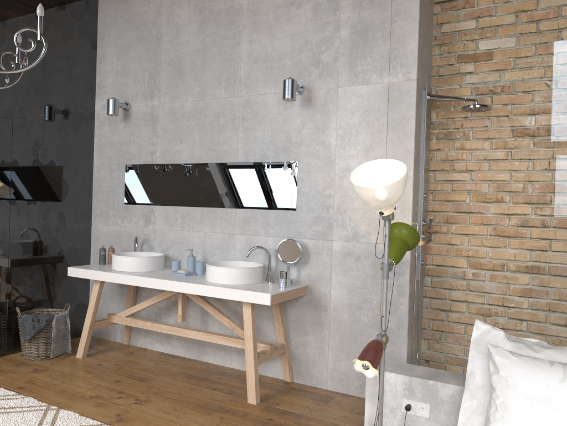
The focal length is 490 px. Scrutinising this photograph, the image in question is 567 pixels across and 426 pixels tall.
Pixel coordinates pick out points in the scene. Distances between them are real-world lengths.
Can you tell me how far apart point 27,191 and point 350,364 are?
3094 millimetres

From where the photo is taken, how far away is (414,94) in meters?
2.71

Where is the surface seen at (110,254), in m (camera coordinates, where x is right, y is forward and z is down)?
(-1.56, 4.44, 0.37)

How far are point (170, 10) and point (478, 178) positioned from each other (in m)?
3.20

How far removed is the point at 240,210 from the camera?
4.03 m

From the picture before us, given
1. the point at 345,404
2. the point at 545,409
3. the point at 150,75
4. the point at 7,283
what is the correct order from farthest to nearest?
the point at 150,75 → the point at 7,283 → the point at 345,404 → the point at 545,409

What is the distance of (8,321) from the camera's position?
417cm

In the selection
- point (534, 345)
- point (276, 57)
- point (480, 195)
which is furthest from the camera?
point (276, 57)

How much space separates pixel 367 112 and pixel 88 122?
9.30ft

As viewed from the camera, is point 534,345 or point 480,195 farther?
point 480,195

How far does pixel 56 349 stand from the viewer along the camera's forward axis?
409 centimetres

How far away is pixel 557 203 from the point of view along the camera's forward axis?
237 centimetres

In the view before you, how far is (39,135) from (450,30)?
3535mm

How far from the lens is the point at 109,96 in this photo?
4.77 meters

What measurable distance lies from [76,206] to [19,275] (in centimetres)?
82

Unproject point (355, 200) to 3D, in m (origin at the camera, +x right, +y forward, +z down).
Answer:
(0.52, 3.54, -0.09)

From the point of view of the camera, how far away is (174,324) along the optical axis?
14.3 ft

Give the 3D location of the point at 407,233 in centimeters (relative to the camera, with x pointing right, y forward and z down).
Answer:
(63, 251, 10)

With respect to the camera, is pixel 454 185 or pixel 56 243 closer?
pixel 454 185

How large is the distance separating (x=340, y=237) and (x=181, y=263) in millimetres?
1525

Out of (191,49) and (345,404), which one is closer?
(345,404)

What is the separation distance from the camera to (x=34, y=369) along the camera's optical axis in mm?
3859

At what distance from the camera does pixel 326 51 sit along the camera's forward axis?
366 centimetres
